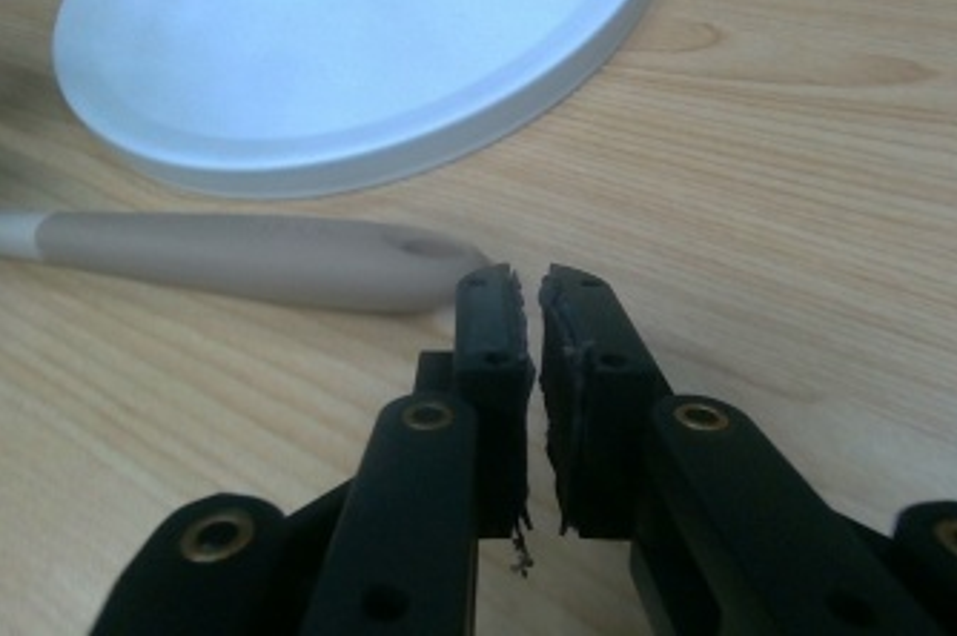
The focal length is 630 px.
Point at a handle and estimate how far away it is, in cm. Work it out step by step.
Position in the image: (313, 262)
Endpoints: (257, 297), (265, 215)
Span in the image = sqrt((265 - 257)^2 + (297 - 215)^2) = 82 px
Actual span ≈ 1.9 cm
Distance = focal length * actual span / span in the image = 630 * 1.9 / 82 = 14.6 cm
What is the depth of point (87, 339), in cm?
15.7
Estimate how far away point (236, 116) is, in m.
0.176
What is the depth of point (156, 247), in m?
0.152
